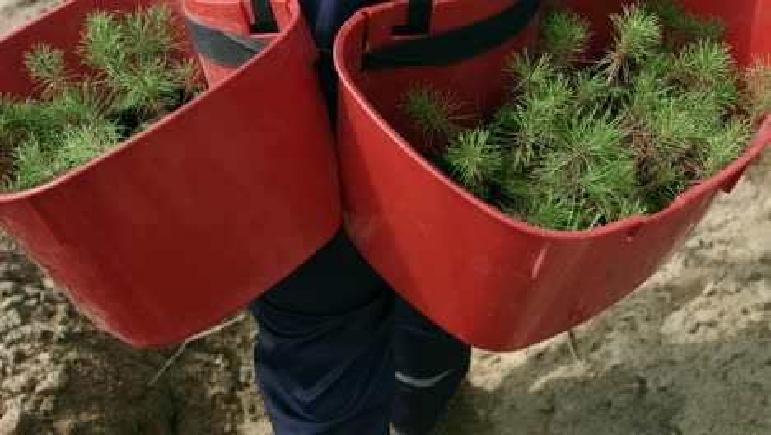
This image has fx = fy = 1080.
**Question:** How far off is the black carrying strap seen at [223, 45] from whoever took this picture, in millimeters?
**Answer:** 1112

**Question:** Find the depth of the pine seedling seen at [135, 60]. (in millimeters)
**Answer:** 1248

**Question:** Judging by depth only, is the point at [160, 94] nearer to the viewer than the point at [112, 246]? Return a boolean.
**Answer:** False

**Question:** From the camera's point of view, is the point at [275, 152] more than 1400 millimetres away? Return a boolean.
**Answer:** False

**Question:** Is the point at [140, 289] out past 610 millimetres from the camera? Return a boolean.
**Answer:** True

